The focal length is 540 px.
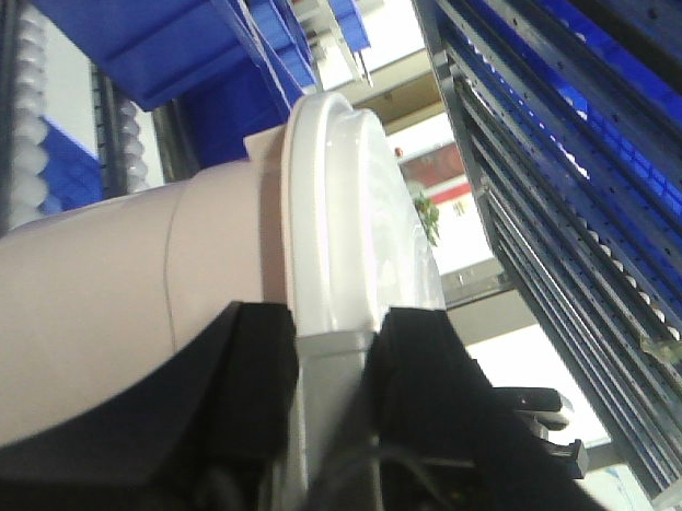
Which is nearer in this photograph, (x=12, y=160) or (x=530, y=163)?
(x=12, y=160)

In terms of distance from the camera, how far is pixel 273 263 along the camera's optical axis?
134mm

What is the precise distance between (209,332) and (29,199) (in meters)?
0.39

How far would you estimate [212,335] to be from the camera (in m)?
0.10

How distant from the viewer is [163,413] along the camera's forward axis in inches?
2.93

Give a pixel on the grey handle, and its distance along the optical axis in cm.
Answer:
(333, 371), 11.1 cm

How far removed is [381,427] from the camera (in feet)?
0.33

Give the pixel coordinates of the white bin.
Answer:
[108,310]

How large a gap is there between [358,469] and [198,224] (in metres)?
0.08

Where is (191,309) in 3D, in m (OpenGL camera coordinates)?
(-0.039, -0.014, -0.140)

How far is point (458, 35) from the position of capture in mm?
1005

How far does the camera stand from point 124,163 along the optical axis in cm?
64.7

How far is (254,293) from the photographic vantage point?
0.13 meters

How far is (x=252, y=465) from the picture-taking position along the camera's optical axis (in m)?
0.08

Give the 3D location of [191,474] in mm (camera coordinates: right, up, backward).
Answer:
(-19, -28, -70)

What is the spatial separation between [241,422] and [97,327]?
80 millimetres

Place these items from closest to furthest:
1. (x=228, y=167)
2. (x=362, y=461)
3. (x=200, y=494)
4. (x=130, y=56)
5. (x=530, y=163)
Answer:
(x=200, y=494) → (x=362, y=461) → (x=228, y=167) → (x=130, y=56) → (x=530, y=163)

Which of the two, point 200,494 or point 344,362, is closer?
point 200,494

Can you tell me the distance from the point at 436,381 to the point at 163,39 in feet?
2.08

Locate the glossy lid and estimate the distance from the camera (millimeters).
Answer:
[360,201], 132 millimeters
